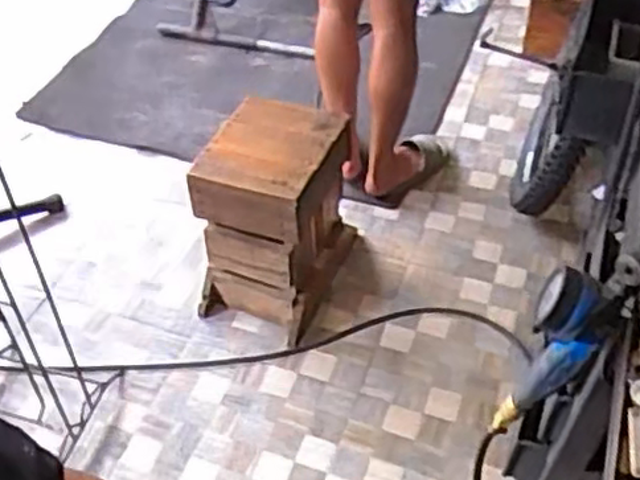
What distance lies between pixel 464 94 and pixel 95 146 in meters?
1.105

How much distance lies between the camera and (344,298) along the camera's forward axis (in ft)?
6.255

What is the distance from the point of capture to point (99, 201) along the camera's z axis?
2.182 m

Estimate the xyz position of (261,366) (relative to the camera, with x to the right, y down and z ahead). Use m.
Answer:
(-0.132, 0.273, 1.770)

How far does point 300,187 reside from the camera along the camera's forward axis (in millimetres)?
1573

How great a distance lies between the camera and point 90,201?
2195mm

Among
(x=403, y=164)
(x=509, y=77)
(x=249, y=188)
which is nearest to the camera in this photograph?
(x=249, y=188)

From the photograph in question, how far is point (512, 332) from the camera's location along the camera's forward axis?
6.042ft

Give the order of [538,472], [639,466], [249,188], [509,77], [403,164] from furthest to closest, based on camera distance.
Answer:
[509,77] → [403,164] → [249,188] → [538,472] → [639,466]

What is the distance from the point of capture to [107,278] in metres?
1.960

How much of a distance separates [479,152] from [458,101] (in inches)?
10.28

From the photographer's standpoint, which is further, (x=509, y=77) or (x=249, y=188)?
(x=509, y=77)

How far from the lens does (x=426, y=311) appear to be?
1.882m

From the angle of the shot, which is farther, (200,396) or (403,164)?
(403,164)

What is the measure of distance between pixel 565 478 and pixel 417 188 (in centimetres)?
91.4

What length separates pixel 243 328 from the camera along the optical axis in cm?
184.5

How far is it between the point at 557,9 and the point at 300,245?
1.179 m

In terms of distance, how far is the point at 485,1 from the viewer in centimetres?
269.4

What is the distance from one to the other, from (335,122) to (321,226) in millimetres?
280

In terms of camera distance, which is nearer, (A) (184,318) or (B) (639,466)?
(B) (639,466)

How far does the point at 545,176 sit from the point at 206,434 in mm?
895

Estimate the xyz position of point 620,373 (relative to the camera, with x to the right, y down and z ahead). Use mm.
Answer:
(251, 111, 736)

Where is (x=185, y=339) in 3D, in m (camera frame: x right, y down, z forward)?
(-0.308, 0.224, 1.827)
